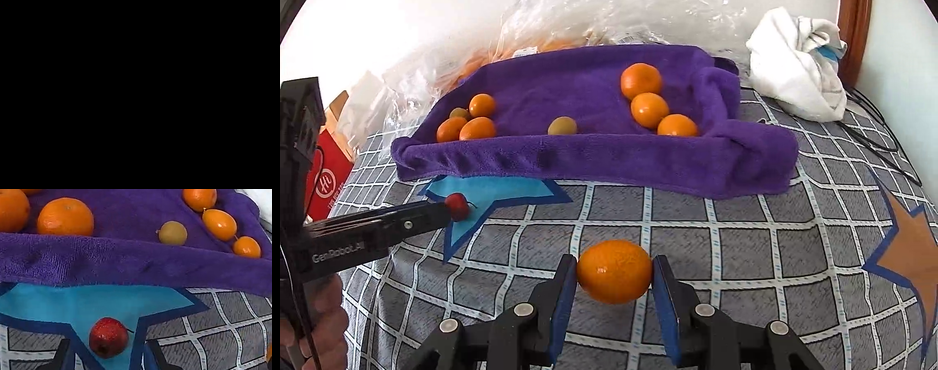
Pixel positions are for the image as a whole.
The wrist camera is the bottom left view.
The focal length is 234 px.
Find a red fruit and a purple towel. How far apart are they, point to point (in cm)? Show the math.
Red fruit: at (108, 337), depth ≈ 12.7 cm
Purple towel: at (98, 259), depth ≈ 14.1 cm
Gap in the image plane ≈ 4.5 cm
Depth gap = 14.1 − 12.7 = 1.4 cm
Distance = √(gap in the image plane² + depth gap²) = √(4.5² + 1.4²) = 4.7 cm
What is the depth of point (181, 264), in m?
0.16
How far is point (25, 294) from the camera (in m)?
0.14
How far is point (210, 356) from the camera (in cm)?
15.5
